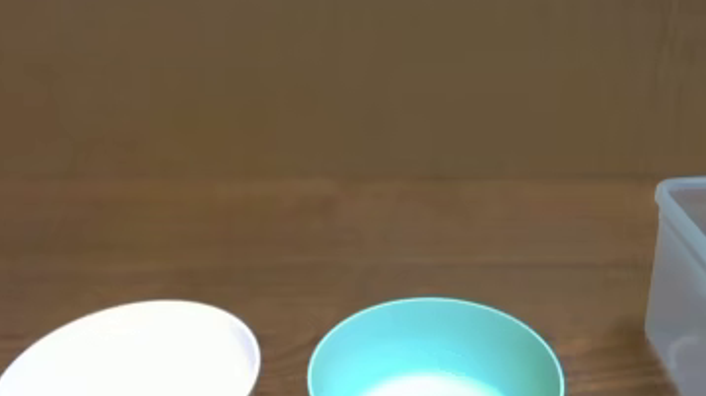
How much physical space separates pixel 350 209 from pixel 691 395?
31.7 cm

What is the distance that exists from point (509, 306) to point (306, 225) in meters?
0.191

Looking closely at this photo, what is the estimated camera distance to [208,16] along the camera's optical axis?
56.4 cm

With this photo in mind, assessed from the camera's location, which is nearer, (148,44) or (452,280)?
(452,280)

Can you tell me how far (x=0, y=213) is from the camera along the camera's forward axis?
0.573 meters

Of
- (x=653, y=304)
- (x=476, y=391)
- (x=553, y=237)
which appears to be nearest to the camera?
(x=476, y=391)

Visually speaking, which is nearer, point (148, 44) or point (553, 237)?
point (553, 237)

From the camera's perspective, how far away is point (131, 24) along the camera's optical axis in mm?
571

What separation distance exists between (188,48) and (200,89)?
36 millimetres

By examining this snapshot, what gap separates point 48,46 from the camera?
0.585m

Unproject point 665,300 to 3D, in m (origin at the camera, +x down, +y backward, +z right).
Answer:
(0.058, -0.344, 0.177)

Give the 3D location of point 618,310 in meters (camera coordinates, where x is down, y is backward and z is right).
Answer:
(0.075, -0.410, 0.178)

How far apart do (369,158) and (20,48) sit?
1.035ft

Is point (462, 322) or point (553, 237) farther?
point (553, 237)

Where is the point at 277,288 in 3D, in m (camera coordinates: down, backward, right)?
(0.064, -0.449, -0.052)

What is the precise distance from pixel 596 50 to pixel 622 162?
11.2 centimetres

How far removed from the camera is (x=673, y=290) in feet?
1.094

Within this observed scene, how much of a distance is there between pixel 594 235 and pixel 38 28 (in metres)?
0.497

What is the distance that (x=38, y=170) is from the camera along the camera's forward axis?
63.8 cm

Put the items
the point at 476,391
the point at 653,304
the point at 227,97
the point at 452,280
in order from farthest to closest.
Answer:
the point at 227,97 > the point at 452,280 > the point at 653,304 > the point at 476,391

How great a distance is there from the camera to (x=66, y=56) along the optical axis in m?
0.587

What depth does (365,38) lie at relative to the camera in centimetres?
56.3

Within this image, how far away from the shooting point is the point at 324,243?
507 mm
